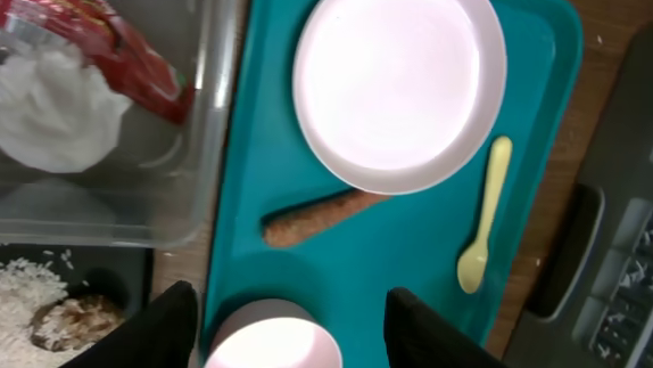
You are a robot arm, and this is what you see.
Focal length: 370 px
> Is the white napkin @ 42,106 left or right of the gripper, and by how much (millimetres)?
150 mm left
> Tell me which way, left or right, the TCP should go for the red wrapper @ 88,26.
Left
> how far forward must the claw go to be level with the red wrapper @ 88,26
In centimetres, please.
Approximately 18.4 cm
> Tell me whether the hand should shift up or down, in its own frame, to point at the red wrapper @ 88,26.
Up
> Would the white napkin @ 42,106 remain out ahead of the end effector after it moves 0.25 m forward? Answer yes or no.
No
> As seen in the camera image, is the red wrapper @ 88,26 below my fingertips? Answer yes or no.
No
